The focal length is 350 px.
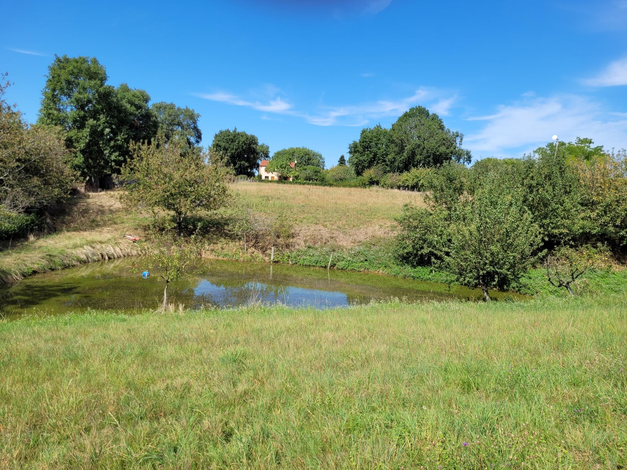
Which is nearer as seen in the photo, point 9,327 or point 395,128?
point 9,327

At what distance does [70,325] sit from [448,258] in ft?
50.5

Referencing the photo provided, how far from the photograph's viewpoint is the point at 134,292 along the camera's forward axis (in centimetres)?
1673

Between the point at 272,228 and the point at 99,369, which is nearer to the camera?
the point at 99,369

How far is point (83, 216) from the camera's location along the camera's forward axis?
29.8 meters

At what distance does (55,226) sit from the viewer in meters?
26.6

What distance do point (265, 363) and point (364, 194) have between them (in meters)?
46.3

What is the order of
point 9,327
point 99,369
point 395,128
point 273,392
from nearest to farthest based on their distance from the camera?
point 273,392 < point 99,369 < point 9,327 < point 395,128

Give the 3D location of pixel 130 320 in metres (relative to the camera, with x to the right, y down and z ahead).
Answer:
(-5.46, 2.53, 10.28)

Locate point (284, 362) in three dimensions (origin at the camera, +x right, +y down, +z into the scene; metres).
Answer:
(-0.41, 1.82, 4.95)

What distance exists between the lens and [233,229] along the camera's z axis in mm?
30828

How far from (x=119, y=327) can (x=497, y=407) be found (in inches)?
329

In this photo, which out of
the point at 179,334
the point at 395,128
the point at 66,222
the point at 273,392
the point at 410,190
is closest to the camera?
the point at 273,392

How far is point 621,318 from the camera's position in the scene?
7.71 m

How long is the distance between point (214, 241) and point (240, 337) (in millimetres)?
23871

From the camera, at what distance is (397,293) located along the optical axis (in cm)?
2008

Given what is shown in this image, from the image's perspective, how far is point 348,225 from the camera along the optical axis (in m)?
33.5

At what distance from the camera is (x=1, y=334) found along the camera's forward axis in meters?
7.69

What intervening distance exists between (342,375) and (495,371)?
6.29 feet

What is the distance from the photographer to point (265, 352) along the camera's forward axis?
560 cm

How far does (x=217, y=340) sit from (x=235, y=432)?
3.69 m

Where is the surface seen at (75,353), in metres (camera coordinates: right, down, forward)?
(-3.94, 1.96, 5.73)
